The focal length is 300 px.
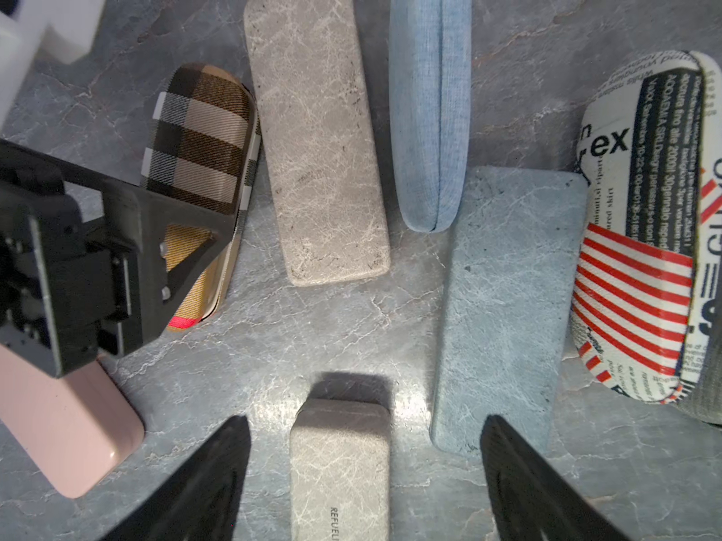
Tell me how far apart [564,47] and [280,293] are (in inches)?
9.41

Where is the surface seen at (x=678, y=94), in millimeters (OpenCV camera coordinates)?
(140, -72, 131)

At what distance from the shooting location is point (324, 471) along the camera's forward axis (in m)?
0.199

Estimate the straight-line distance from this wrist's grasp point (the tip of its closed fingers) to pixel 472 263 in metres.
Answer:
0.112

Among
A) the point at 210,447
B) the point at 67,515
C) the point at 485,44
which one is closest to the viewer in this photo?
the point at 210,447

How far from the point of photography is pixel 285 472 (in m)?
0.245

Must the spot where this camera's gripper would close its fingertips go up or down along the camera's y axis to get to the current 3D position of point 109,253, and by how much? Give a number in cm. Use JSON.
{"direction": "up", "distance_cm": 5.5}

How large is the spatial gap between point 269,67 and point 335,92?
0.141 feet

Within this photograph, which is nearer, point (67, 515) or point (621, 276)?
point (621, 276)

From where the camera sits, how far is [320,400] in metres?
0.228

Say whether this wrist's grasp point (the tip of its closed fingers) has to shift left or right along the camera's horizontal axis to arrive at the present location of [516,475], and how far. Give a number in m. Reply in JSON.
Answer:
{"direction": "right", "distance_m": 0.035}

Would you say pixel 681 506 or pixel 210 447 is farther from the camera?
pixel 681 506

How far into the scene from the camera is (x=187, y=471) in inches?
2.93

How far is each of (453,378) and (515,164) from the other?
0.133 meters

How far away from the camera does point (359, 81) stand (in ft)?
0.566

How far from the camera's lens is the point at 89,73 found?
231 mm

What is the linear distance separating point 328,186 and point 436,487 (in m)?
0.216

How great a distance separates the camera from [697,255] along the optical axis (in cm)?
13.4

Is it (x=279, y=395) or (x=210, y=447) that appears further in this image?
(x=279, y=395)

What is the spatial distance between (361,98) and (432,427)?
19.1 centimetres

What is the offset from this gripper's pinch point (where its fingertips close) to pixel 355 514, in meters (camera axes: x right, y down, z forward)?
(-0.004, 0.098, 0.102)

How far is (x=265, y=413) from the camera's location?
0.241 meters

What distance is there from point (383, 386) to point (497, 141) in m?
0.176

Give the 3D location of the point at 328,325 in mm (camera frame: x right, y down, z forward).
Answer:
(-24, 38, 226)

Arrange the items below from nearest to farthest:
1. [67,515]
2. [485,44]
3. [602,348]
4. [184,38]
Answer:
[602,348] < [485,44] < [184,38] < [67,515]

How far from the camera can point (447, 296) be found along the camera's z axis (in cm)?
18.0

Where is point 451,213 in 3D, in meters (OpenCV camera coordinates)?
(0.046, -0.027, 0.152)
